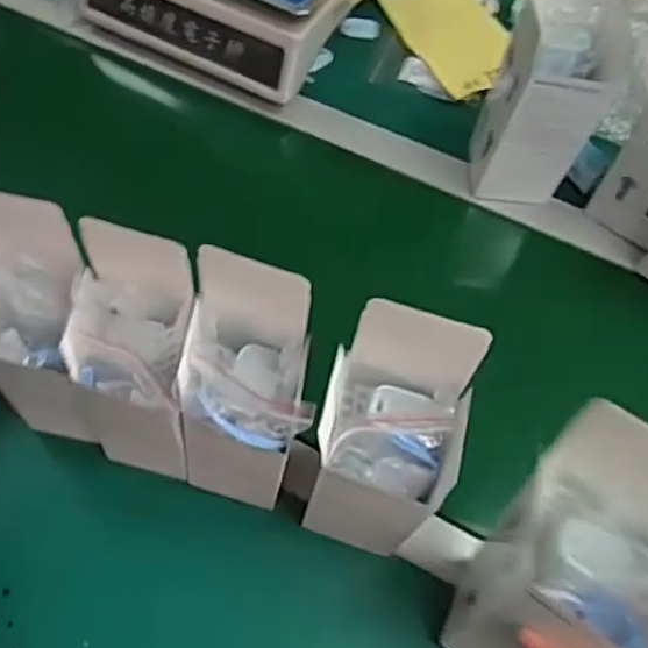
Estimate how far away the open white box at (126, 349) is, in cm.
51.8
